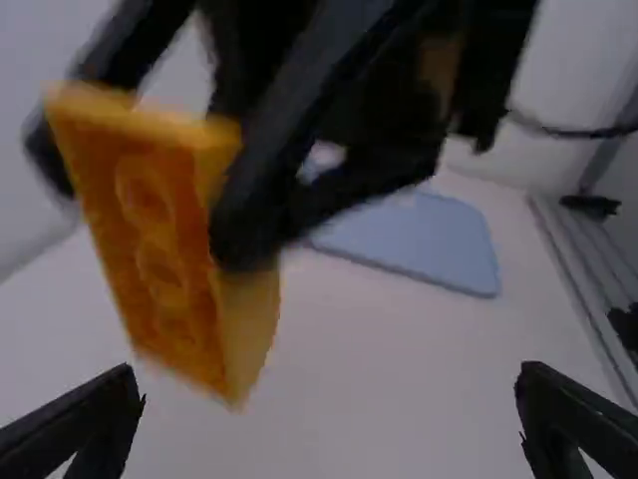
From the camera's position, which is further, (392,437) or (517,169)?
(517,169)

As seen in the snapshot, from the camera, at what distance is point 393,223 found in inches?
25.89

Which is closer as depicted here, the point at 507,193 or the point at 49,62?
the point at 49,62

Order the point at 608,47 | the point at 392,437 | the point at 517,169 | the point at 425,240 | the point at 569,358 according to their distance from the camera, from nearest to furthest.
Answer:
the point at 392,437 → the point at 569,358 → the point at 425,240 → the point at 608,47 → the point at 517,169

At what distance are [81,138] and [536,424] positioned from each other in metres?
0.109

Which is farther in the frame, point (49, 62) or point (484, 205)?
point (484, 205)

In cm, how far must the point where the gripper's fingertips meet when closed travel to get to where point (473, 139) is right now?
8.6

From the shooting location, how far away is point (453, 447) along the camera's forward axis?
34.9 cm

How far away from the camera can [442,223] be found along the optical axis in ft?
2.267

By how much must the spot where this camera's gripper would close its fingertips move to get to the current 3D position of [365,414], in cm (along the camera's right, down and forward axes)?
(3.5, 12.5, 26.6)

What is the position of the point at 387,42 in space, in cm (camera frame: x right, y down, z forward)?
(1.1, -3.7, 7.1)

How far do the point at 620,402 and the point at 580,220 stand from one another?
1.445 ft

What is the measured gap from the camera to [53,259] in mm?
451

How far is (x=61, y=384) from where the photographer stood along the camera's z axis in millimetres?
330

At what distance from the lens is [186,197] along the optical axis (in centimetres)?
6.0

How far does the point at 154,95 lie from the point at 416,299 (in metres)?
0.521

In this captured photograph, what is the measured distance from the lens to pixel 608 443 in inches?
2.56

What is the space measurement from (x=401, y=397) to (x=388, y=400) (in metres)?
0.014

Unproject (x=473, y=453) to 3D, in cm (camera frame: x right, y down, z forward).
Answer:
(13.1, 18.9, 34.8)

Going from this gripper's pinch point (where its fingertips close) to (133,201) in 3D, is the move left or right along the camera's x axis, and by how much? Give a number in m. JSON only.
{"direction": "left", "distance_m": 0.036}

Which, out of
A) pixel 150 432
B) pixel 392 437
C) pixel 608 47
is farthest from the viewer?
pixel 608 47

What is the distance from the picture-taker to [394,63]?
0.287 feet

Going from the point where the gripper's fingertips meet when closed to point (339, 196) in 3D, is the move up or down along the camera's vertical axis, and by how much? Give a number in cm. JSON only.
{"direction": "up", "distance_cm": 4.5}

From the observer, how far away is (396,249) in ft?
1.939

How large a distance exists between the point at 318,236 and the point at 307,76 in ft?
1.719

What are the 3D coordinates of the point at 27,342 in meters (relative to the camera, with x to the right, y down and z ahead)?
(-0.277, 0.092, 0.356)

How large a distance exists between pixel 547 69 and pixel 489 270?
1.464 ft
